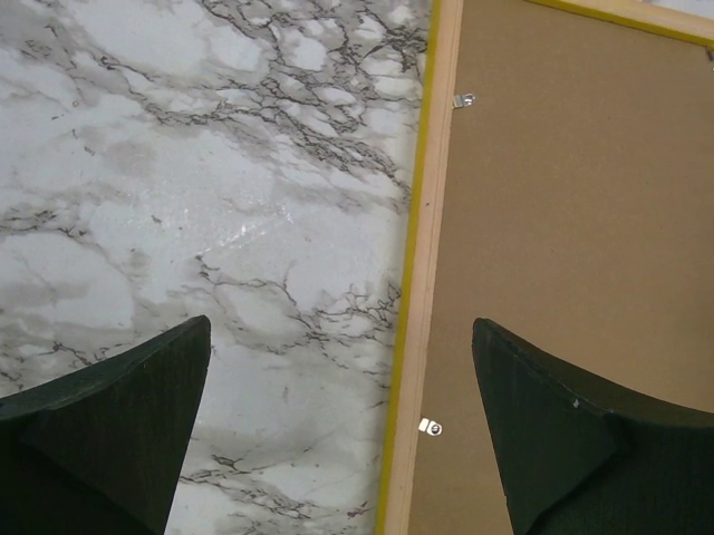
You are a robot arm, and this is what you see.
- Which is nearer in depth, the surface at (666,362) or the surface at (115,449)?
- It's the surface at (115,449).
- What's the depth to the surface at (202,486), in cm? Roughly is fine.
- Close to 26 cm.
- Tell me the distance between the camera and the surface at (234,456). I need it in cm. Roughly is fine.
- It's 26 cm away.
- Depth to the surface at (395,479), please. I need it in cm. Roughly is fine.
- About 26 cm.
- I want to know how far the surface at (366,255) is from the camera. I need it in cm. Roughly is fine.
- Roughly 28 cm.
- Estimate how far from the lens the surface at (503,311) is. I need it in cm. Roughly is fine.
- About 29 cm from the camera.
